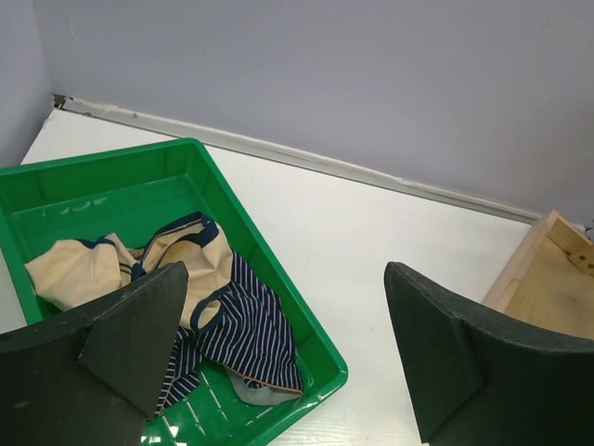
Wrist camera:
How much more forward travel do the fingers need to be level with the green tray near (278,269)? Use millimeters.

around 148 millimeters

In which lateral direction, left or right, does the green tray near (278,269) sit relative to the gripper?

left

